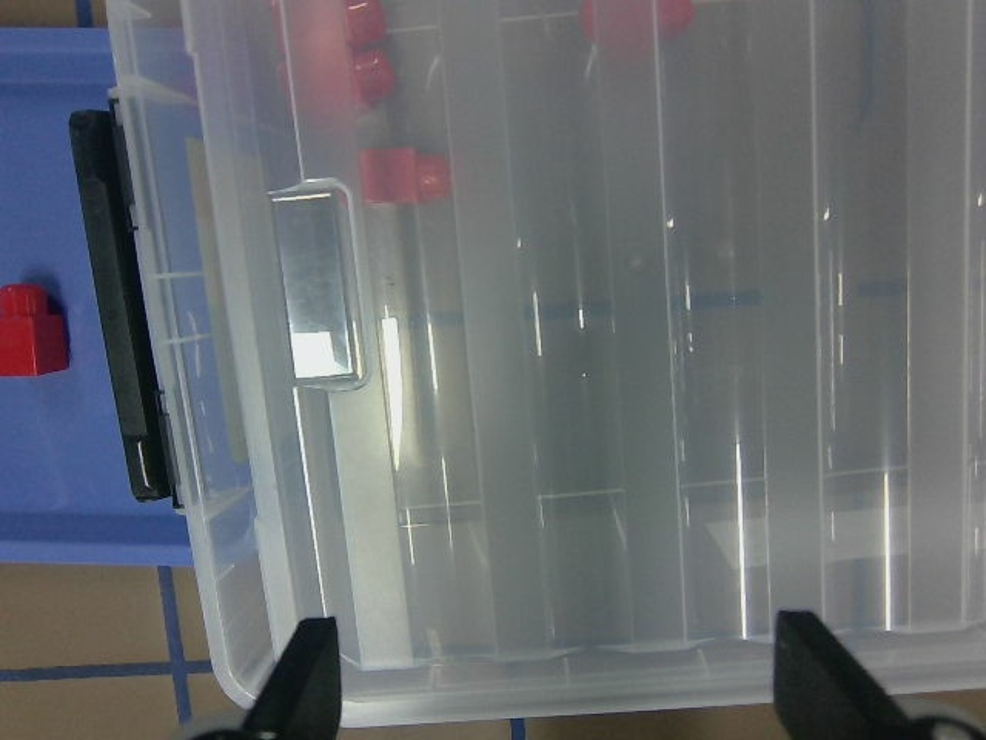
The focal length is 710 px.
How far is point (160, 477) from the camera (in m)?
0.331
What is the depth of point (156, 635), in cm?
50.3
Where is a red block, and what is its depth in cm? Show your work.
Location: (31, 327)
Endpoints: (34, 284), (34, 376)
Size in the image = 376 - 284 = 92 px
True size ≈ 6.0 cm
Depth = focal length × true size / size in the image = 710 × 6.0 / 92 = 46.3 cm
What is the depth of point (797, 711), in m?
0.135
